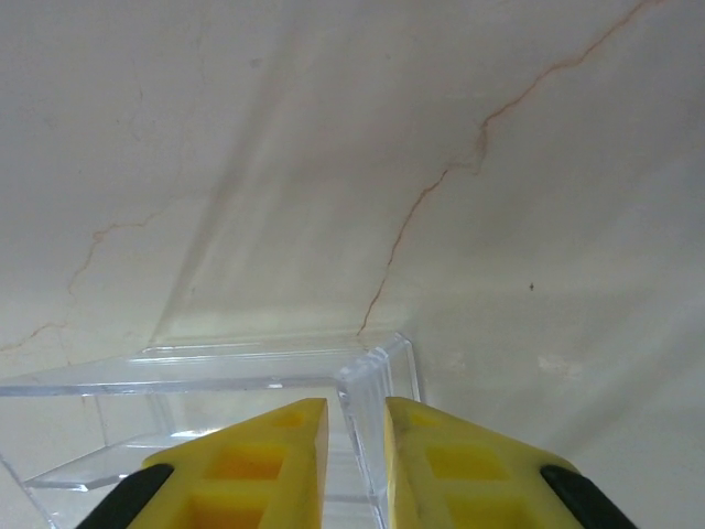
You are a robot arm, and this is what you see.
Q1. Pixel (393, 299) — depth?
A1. In this image, the depth of pixel (393, 299) is roughly 13.9cm.

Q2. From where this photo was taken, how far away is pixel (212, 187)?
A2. Relative to the camera, pixel (212, 187) sits at a depth of 14.3cm.

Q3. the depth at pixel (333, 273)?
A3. Pixel (333, 273) is at a depth of 14.1cm.

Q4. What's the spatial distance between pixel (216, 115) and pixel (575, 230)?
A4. A straight line from pixel (216, 115) to pixel (575, 230) would be 11.3cm long.

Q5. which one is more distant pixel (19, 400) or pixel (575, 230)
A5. Between pixel (19, 400) and pixel (575, 230), the object deeper in the scene is pixel (19, 400).

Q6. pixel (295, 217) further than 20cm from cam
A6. no

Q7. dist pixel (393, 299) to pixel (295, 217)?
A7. The distance separating pixel (393, 299) and pixel (295, 217) is roughly 4.1cm.

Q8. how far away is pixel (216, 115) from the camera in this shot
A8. The photo places pixel (216, 115) at a depth of 13.5cm.

